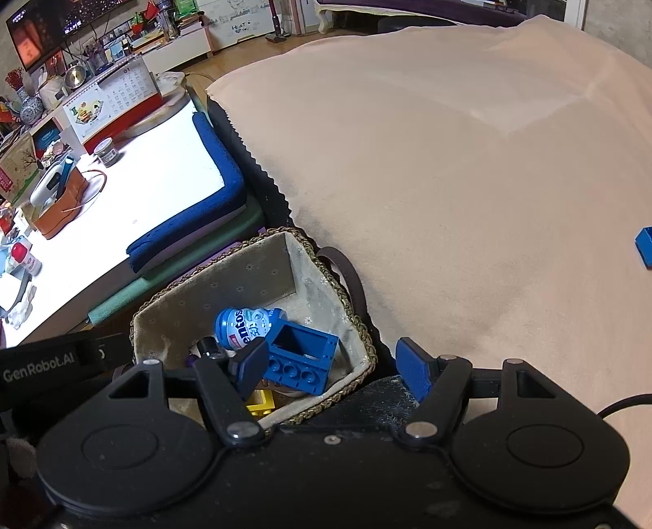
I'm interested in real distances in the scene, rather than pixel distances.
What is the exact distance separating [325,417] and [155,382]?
17.1 centimetres

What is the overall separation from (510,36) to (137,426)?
873 millimetres

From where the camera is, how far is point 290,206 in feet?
1.058

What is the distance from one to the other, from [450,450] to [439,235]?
0.669 feet

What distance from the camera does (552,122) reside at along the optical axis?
27.7 centimetres

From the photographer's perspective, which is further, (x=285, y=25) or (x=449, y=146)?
(x=285, y=25)

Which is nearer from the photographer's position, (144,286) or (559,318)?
(559,318)

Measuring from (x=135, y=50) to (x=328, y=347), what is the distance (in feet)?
9.035

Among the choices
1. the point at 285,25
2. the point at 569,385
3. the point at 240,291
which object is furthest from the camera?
the point at 285,25

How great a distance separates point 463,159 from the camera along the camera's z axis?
0.263 meters

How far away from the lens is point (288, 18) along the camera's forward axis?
5.769ft

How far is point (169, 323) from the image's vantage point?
314 mm

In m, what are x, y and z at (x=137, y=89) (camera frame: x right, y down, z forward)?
(-0.485, -0.444, 0.537)

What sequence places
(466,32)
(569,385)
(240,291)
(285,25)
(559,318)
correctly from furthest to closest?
(285,25)
(466,32)
(240,291)
(559,318)
(569,385)

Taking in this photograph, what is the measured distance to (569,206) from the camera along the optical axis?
0.691 ft

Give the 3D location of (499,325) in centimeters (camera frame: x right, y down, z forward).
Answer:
(11.7, 4.0, 19.0)

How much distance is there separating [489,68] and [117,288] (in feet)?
2.393

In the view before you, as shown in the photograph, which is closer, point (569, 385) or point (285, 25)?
point (569, 385)

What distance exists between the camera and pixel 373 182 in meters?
0.276

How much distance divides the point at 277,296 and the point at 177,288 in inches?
4.81

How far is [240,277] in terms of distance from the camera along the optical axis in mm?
326

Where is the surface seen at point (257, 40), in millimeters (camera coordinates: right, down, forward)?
(-633, -1900, 1951)

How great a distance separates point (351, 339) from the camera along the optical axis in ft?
0.848
